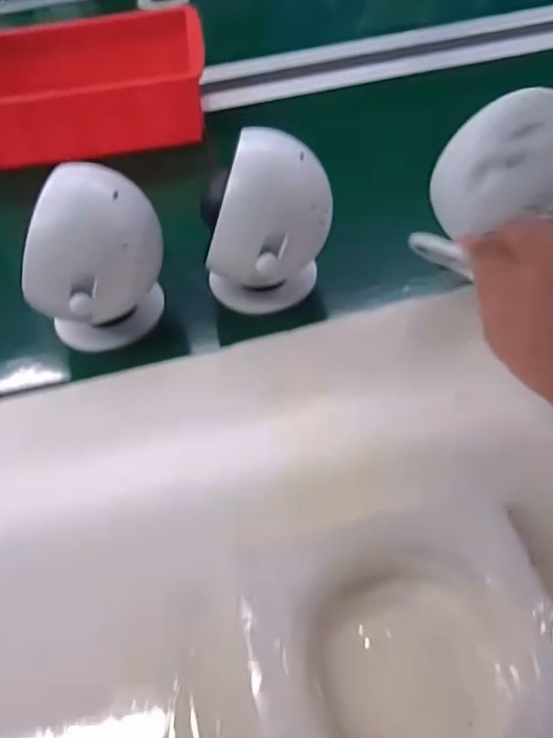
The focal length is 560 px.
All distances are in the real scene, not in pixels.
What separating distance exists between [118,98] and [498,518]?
0.578 m

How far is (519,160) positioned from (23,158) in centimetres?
52.1

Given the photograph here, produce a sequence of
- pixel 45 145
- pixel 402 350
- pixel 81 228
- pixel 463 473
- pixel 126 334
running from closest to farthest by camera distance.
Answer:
pixel 463 473 < pixel 81 228 < pixel 402 350 < pixel 126 334 < pixel 45 145

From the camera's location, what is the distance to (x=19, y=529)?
36.0 centimetres

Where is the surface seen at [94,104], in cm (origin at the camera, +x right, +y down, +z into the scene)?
(-20.7, -30.1, 61.3)

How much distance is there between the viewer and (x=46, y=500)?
0.372 m

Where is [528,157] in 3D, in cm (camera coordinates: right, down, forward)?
(15.6, -13.2, 35.0)

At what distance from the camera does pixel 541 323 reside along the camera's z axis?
1.117 feet

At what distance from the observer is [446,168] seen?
38.9 centimetres

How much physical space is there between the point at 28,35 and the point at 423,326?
0.566 metres

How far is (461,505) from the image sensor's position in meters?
0.323

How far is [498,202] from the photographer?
365 mm

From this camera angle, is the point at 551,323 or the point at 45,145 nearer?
the point at 551,323

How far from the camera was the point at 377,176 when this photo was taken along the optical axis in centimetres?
68.8

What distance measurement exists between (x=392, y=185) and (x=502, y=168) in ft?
1.141

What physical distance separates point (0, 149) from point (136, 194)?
31.3 cm

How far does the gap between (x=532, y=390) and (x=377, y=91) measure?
1.514 ft

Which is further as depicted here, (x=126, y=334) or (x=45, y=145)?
(x=45, y=145)

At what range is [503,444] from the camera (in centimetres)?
33.5

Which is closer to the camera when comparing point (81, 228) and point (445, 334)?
point (81, 228)

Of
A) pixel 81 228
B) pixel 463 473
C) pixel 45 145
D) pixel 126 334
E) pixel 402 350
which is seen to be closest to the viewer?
pixel 463 473

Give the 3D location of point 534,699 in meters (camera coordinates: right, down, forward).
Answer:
(0.114, 0.145, 0.263)

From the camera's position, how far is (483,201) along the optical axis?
37.1 centimetres
